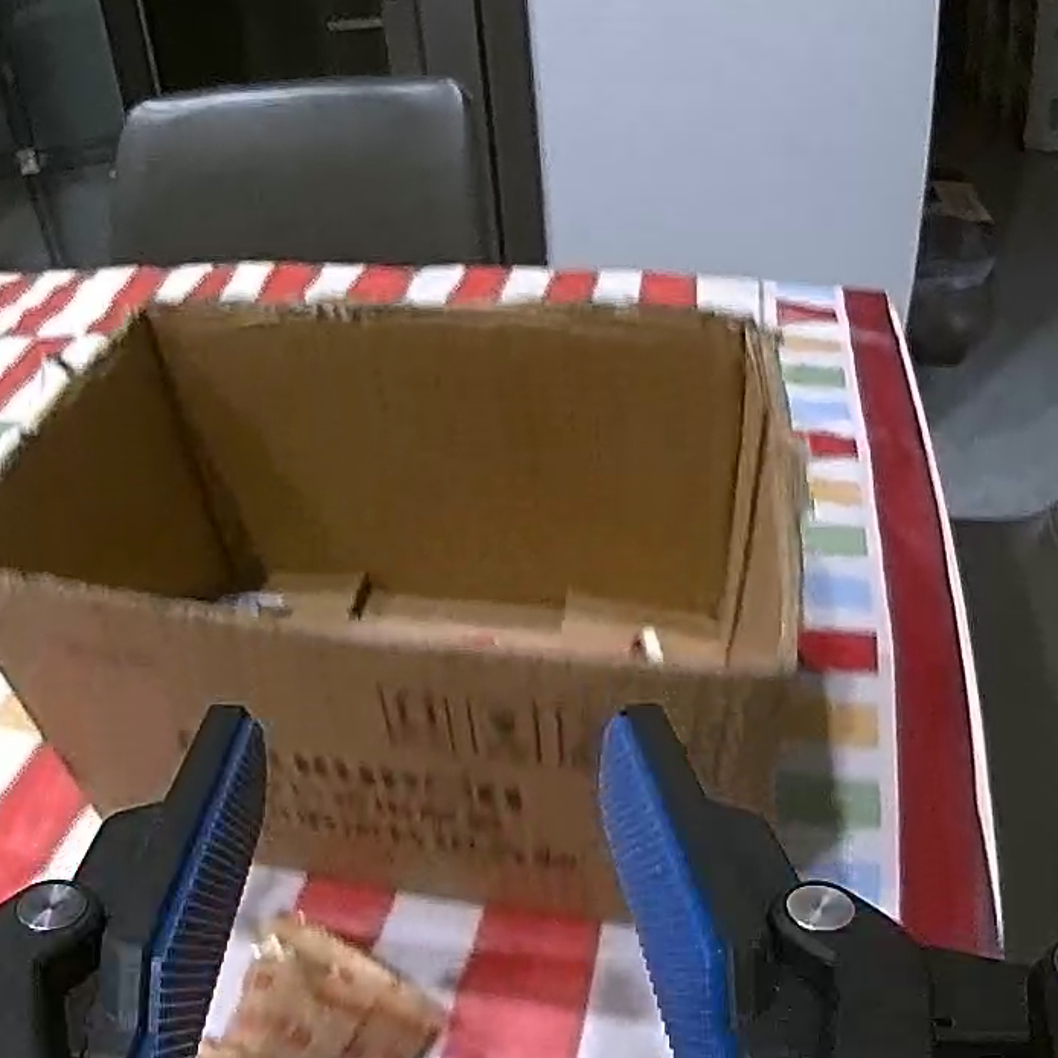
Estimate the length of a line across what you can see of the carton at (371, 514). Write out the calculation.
Real size ≈ 19.8 cm
Edges: (370, 882), (373, 307)
Apparent size = sqrt((373 - 370)^2 + (882 - 307)^2) = 575 px
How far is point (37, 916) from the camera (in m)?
0.07
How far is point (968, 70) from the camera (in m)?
3.14
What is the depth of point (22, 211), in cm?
190.5
